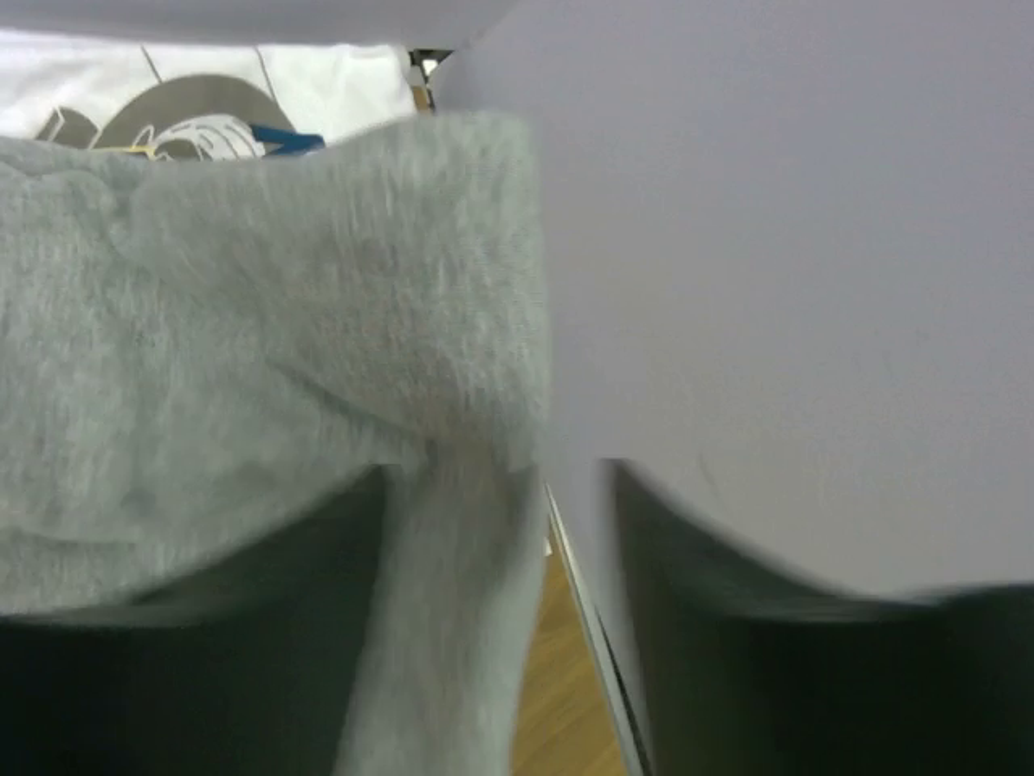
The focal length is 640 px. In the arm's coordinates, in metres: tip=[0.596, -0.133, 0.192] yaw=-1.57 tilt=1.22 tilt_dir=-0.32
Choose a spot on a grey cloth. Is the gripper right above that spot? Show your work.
Grey cloth: at (231, 335)
Spot straight below the gripper: (481, 477)
Error right in the image ≈ -0.045 m
Error up in the image ≈ 0.042 m
Image right, in the arm's axes = (cos(yaw), sin(yaw)) = (cos(-1.57), sin(-1.57)) = (0.001, -1.000)
Image up, in the arm's axes = (-sin(yaw), cos(yaw)) = (1.000, 0.001)
Move = error right × image right + error up × image up = -0.045 × (0.001, -1.000) + 0.042 × (1.000, 0.001) = (0.042, 0.045) m
Goal = tip + move = (0.596, -0.133) + (0.042, 0.045) = (0.638, -0.088) m
Distance to move = √(0.042² + 0.045²) = 0.062 m
Lined up (within 0.02 m)? 0.062 ≥ 0.02, so no
